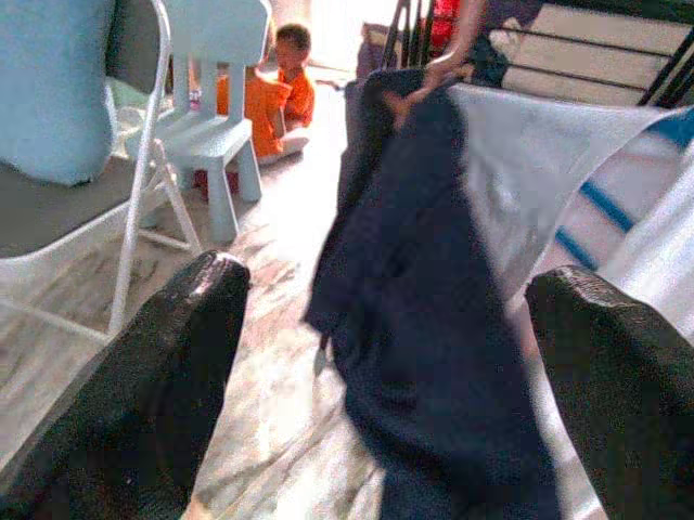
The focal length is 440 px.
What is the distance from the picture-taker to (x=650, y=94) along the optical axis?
95.9 cm

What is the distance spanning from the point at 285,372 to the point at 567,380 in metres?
0.943

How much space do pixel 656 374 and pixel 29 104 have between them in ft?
3.053

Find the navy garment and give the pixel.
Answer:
[434,325]

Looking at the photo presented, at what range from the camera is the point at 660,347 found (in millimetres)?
66

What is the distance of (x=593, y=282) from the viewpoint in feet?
0.279

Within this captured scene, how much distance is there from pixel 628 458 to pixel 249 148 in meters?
1.399

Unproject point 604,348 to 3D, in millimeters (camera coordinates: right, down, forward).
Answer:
(43, 16, 73)

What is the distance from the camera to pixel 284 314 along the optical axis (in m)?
1.112

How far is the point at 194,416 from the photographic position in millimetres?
73

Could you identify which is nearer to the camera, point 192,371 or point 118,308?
point 192,371

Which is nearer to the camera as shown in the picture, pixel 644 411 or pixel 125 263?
pixel 644 411

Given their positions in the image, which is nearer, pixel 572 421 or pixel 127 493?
pixel 127 493

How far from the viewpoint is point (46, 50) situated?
2.327ft

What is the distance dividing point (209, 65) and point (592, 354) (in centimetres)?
142.2

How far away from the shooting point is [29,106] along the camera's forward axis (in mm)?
742

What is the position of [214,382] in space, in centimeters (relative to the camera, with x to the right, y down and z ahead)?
(-2.5, 2.4, 8.2)

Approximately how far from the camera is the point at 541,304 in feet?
0.318
